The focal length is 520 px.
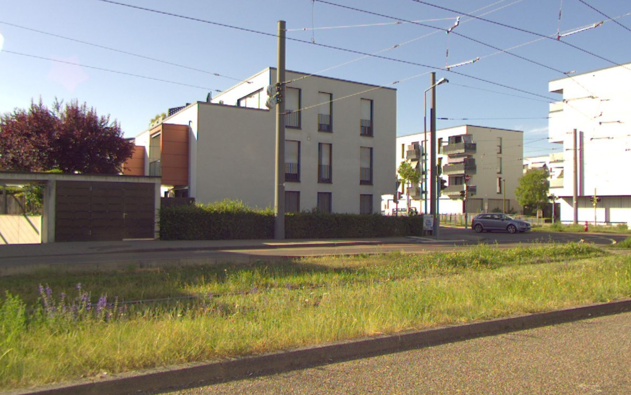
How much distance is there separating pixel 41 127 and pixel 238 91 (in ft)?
38.1

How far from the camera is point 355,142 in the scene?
32.5m

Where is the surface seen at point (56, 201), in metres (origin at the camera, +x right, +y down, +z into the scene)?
(-10.05, 0.15, 19.71)

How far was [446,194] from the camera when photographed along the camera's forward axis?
78.9 metres

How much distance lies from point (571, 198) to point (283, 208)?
4336cm

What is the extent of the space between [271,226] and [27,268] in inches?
566

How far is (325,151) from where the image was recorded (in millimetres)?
31445

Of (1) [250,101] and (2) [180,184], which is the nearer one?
(2) [180,184]

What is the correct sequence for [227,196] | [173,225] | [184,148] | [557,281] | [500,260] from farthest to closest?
1. [184,148]
2. [227,196]
3. [173,225]
4. [500,260]
5. [557,281]

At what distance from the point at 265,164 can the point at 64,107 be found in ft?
37.1

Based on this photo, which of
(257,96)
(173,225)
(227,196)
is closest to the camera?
(173,225)

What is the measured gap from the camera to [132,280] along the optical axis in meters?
9.57

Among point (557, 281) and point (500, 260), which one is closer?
point (557, 281)

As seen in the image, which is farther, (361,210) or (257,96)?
(257,96)

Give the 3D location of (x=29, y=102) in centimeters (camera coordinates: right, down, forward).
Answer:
(-1463, -468, 2590)

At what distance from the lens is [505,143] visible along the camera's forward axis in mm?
80796

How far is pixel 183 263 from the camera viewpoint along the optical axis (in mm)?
12541

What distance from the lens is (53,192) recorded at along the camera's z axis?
64.5 ft

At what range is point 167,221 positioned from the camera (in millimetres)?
21856

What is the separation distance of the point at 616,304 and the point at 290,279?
5351 mm

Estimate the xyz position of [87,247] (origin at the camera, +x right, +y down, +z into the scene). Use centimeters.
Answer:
(-775, 163, 1733)

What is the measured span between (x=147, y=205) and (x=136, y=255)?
7626 mm

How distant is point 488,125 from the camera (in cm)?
7881
